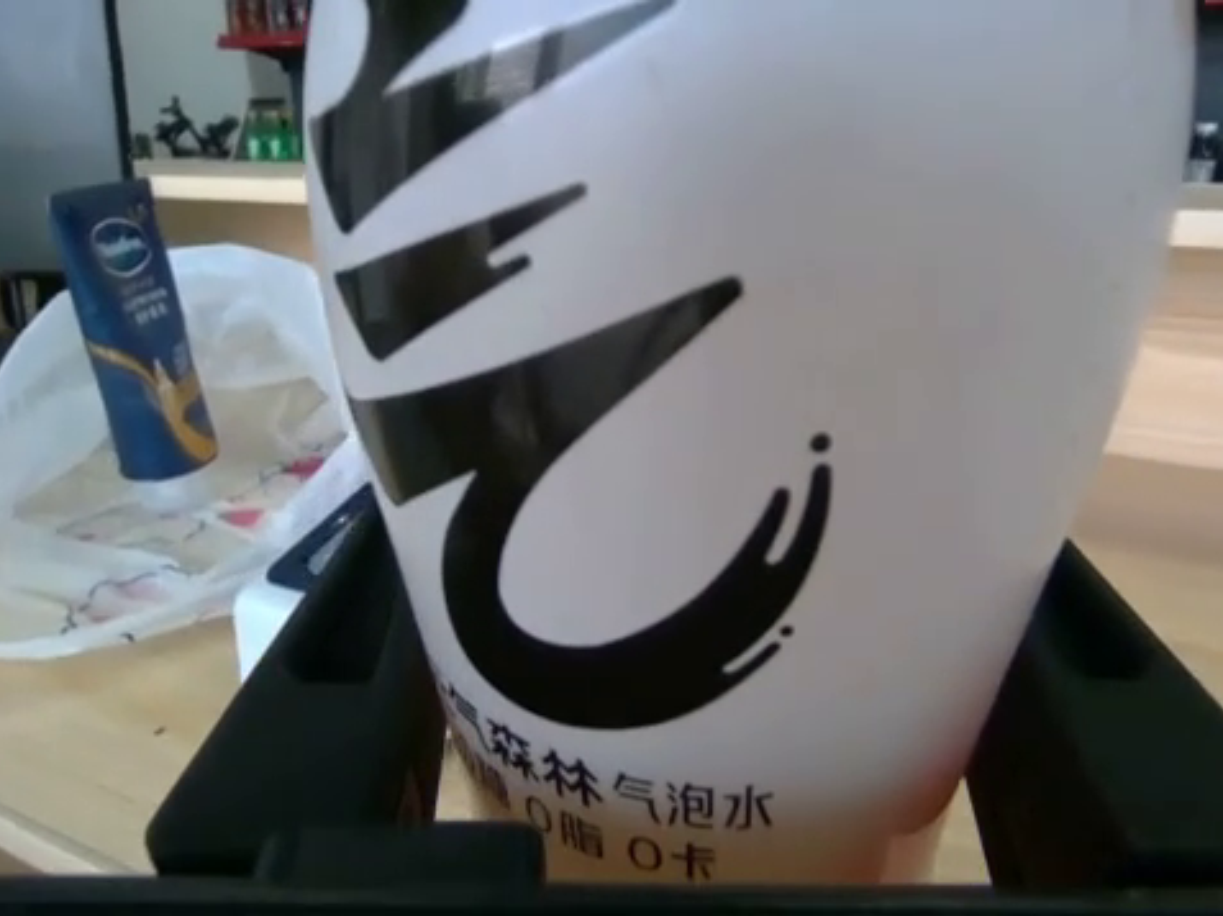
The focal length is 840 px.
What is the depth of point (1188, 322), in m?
0.503
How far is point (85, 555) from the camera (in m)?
0.473
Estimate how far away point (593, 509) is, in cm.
6.3
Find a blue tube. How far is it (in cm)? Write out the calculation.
Pixel: (103, 221)
Endpoints: (95, 186), (173, 478)
Size in pixels = sqrt((173 - 95)**2 + (478 - 186)**2) = 302 px
True size ~ 17.2 cm
Depth = focal length * true size / size in pixels = 840 * 17.2 / 302 = 47.8 cm
